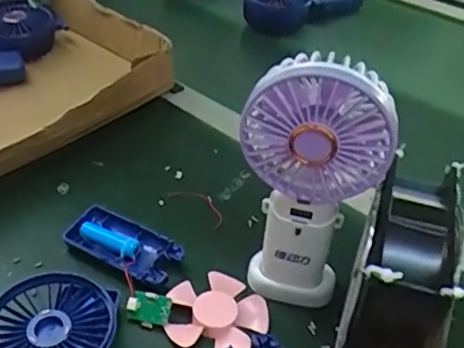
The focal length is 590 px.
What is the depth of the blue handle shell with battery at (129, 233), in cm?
46.6
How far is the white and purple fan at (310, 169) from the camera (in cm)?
38.5
